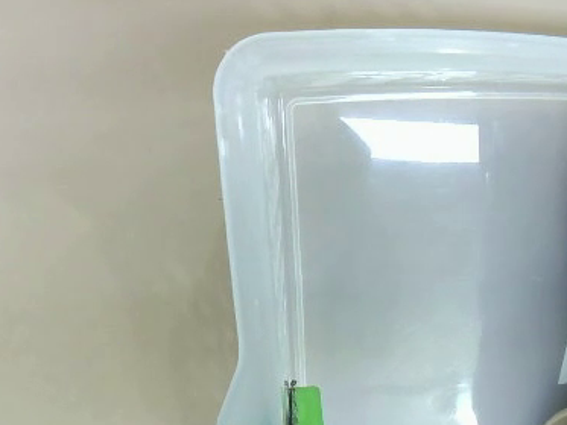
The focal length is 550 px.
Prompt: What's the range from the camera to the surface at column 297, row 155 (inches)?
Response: roughly 6.1 in

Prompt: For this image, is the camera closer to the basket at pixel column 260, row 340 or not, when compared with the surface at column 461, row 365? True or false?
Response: true

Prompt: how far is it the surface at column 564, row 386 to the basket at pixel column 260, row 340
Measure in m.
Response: roughly 0.131 m

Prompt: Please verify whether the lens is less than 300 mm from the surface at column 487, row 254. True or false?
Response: true

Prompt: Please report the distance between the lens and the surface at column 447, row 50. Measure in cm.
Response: roughly 10.7 cm

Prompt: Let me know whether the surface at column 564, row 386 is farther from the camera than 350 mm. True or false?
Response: false

